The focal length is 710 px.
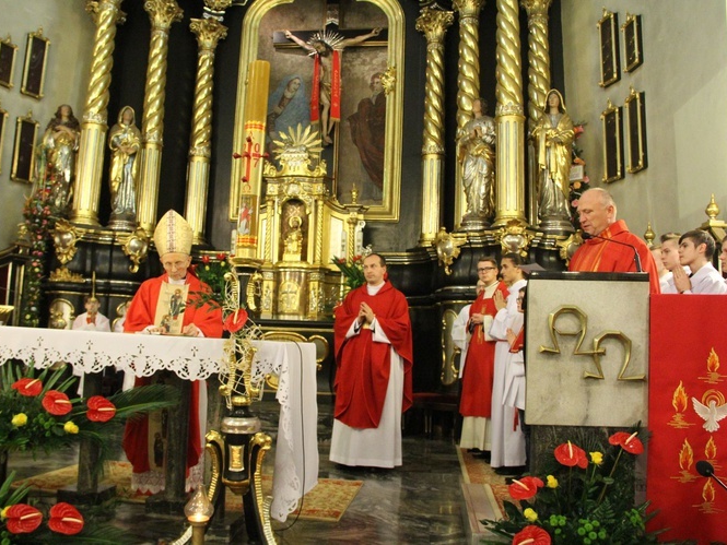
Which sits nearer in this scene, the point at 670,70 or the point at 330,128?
the point at 670,70

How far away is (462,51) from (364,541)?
881 cm

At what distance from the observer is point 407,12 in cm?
1203

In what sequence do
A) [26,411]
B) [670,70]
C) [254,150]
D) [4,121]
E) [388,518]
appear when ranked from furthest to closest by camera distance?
1. [4,121]
2. [670,70]
3. [254,150]
4. [388,518]
5. [26,411]

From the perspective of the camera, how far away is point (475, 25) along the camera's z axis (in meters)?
11.1

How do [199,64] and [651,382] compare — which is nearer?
[651,382]

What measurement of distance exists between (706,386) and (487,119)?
792cm

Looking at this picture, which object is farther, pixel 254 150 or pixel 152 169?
pixel 152 169

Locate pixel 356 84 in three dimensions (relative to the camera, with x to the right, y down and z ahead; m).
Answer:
(-0.11, -3.22, 12.22)

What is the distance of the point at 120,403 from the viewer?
10.1 feet

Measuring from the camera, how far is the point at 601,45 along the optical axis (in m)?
10.3

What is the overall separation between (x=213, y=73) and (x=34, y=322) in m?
5.23

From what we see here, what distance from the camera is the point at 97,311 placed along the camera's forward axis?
10.2 metres

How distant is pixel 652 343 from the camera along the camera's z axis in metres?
3.10

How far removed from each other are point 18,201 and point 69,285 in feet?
5.65

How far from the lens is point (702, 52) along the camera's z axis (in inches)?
311

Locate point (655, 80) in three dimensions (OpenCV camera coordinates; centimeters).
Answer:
(369, -243, 904)

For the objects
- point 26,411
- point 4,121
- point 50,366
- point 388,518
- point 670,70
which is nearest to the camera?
point 26,411

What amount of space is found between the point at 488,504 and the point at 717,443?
150 centimetres

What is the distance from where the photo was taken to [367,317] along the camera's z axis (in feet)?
20.6

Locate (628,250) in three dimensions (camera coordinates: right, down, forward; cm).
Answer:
(141, -12, 382)

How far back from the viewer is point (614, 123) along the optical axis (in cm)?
984

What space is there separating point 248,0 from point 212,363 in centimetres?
1035
